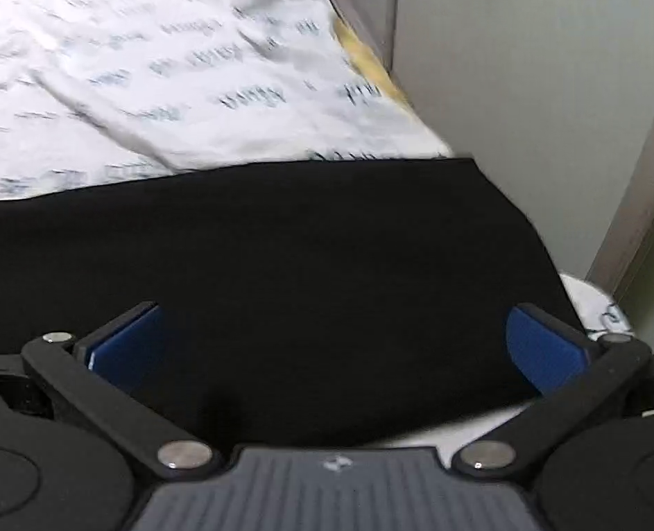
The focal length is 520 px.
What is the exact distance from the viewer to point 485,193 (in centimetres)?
21.8

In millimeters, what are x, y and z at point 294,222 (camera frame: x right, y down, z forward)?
(-13, -17, 209)

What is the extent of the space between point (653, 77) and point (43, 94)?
46.7 centimetres

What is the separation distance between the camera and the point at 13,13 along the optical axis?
46.0 centimetres

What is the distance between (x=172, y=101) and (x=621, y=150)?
14.52 inches

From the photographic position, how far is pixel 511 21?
52.5 centimetres

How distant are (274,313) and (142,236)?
68 mm

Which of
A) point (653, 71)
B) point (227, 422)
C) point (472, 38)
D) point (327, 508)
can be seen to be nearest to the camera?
point (327, 508)

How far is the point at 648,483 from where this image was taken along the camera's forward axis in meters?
0.050

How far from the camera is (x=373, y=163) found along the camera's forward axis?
0.228 metres

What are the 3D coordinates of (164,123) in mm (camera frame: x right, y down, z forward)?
(-93, -79, 277)

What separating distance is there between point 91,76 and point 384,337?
0.286 meters

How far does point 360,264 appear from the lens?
0.647ft

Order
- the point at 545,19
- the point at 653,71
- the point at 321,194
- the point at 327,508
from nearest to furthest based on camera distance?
1. the point at 327,508
2. the point at 321,194
3. the point at 653,71
4. the point at 545,19

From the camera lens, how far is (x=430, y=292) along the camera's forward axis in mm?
189

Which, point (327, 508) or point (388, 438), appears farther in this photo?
point (388, 438)

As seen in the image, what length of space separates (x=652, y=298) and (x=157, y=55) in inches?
18.57

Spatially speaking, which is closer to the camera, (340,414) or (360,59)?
(340,414)

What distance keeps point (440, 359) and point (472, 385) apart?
0.014 metres

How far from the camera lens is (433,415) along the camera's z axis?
0.163 m

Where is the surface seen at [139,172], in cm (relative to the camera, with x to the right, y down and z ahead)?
(-9.8, -4.6, 25.3)

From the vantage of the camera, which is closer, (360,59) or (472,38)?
(360,59)

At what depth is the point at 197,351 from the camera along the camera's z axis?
177 millimetres
